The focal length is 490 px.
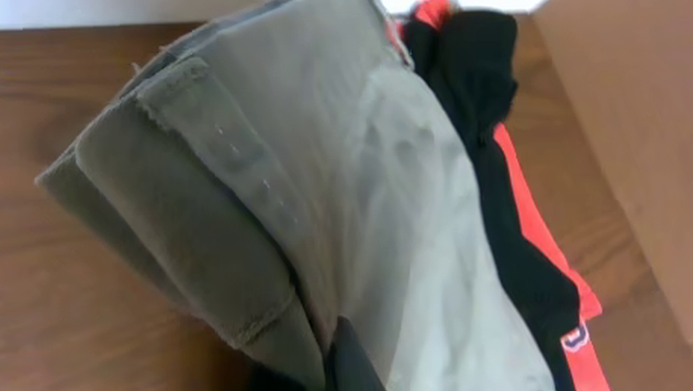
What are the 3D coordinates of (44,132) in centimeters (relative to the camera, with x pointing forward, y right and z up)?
(31.6, -20.5, 4.2)

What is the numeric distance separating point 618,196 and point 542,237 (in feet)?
0.483

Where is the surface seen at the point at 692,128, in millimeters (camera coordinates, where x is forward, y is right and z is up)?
(492, 331, 65)

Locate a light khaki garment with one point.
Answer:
(327, 167)

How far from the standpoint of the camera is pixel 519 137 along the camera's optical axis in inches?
20.87

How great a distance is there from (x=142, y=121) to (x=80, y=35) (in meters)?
0.328

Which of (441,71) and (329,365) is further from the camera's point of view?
(441,71)

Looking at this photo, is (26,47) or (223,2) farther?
(223,2)

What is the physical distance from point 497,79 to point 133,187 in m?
0.441

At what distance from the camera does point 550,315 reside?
17.30 inches

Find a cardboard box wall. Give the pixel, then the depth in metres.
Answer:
(692, 106), 0.488 metres

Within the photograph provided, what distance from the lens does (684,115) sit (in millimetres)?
495

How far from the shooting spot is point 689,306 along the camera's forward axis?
0.534 meters

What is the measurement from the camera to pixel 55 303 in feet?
0.953

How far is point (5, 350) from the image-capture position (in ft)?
0.892

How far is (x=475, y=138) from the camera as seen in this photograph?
1.529 feet

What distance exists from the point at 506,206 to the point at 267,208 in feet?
1.327

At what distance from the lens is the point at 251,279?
3.43 inches

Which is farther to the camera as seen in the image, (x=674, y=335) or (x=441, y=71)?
(x=674, y=335)
